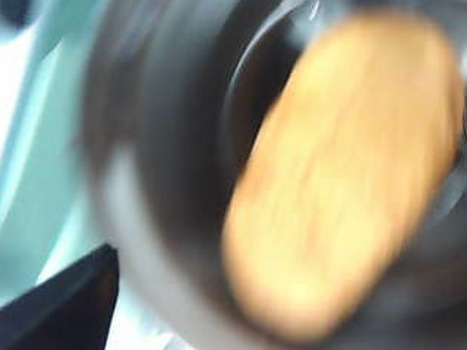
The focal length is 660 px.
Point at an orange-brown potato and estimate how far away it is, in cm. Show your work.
Position in the image: (356, 144)
Edge pixels: (259, 326), (424, 18)
Apparent size = √((424 - 259)² + (326 - 18)²) = 349 px
Actual size ≈ 9.7 cm
Depth = focal length · actual size / apparent size = 660 · 9.7 / 349 = 18.3 cm
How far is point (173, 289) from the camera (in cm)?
19.2
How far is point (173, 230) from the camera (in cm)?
19.9
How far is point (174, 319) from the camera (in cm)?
19.1
